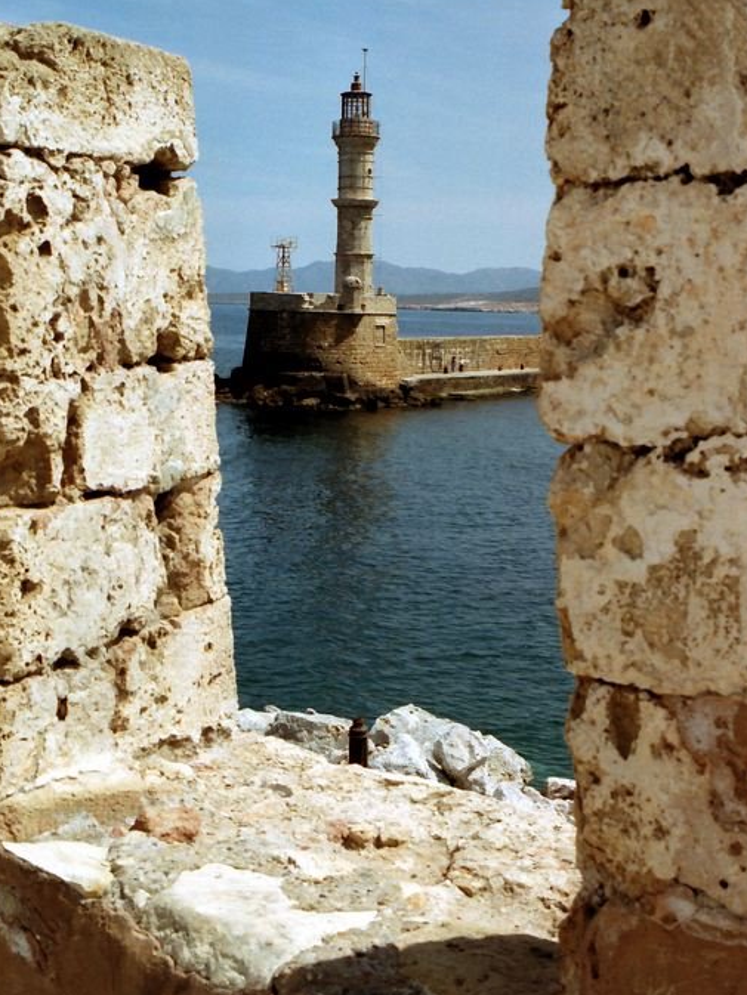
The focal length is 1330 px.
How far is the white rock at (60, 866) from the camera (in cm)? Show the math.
Edge pixels: (4, 842), (104, 893)
True size ≈ 30.4 cm
Size in the image = √((104 − 4)² + (893 − 842)²) = 112 px
Depth = focal length × true size ÷ size in the image = 1330 × 30.4 ÷ 112 = 361.0 cm
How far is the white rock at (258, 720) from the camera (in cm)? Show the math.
Edge pixels: (237, 718), (274, 722)
True size ≈ 23.9 cm
Size in the image = √((274 − 237)² + (722 − 718)²) = 37 px
Depth = focal length × true size ÷ size in the image = 1330 × 23.9 ÷ 37 = 859.1 cm
